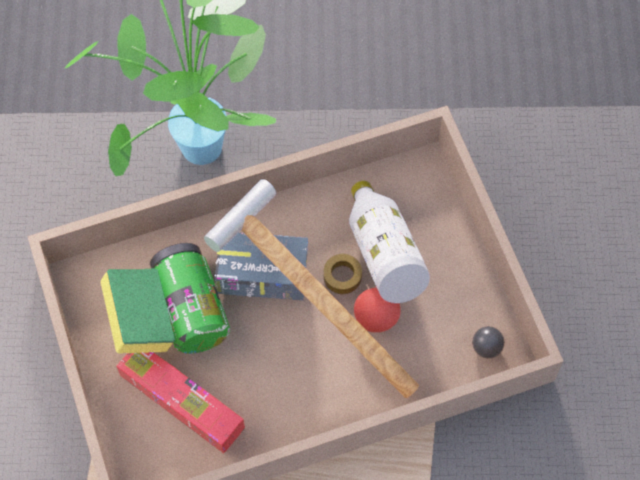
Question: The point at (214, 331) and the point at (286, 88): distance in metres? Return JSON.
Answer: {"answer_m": 1.15}

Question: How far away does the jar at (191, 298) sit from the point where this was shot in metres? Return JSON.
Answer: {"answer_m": 1.79}

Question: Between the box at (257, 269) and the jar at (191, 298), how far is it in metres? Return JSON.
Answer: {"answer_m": 0.09}

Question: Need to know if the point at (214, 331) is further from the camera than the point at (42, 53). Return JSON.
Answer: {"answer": false}

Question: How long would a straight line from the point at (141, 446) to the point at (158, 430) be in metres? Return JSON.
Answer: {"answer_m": 0.03}

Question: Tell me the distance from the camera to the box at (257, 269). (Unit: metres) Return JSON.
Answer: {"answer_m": 1.79}

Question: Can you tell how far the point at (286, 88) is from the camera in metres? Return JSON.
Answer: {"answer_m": 2.85}

